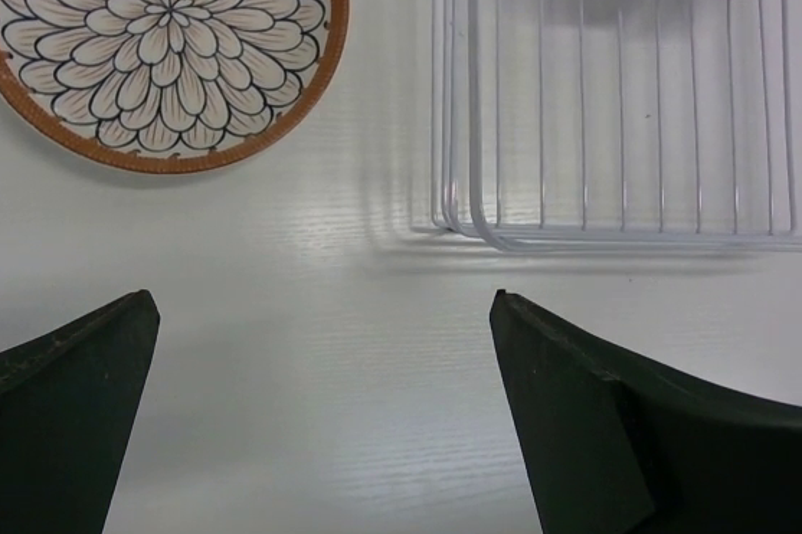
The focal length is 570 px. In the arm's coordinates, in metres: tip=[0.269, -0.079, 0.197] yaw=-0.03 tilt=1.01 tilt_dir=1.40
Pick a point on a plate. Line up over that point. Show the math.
Plate: at (160, 26)
Spot straight below the gripper: (263, 304)
Offset right in the picture ≈ -0.063 m
Offset up in the picture ≈ 0.160 m
Picture right, in the arm's axes = (cos(yaw), sin(yaw)) = (cos(-0.03), sin(-0.03)) = (1.000, -0.030)
Picture up, in the arm's axes = (-sin(yaw), cos(yaw)) = (0.030, 1.000)
Move = offset right × picture right + offset up × picture up = -0.063 × (1.000, -0.030) + 0.160 × (0.030, 1.000) = (-0.058, 0.162) m
Goal = tip + move = (0.269, -0.079) + (-0.058, 0.162) = (0.211, 0.083) m
Length of the move = √((-0.058)² + 0.162²) = 0.172 m
Lined up to begin with (within 0.02 m)? 0.172 ≥ 0.02, so no
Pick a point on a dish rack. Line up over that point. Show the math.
Dish rack: at (611, 115)
Spot straight below the gripper: (263, 304)
Offset right in the picture ≈ 0.241 m
Offset up in the picture ≈ 0.129 m
Picture right, in the arm's axes = (cos(yaw), sin(yaw)) = (cos(-0.03), sin(-0.03)) = (1.000, -0.030)
Picture up, in the arm's axes = (-sin(yaw), cos(yaw)) = (0.030, 1.000)
Move = offset right × picture right + offset up × picture up = 0.241 × (1.000, -0.030) + 0.129 × (0.030, 1.000) = (0.245, 0.122) m
Goal = tip + move = (0.269, -0.079) + (0.245, 0.122) = (0.514, 0.043) m
Length of the move = √(0.245² + 0.122²) = 0.274 m
Lined up to begin with (within 0.02 m)? 0.274 ≥ 0.02, so no
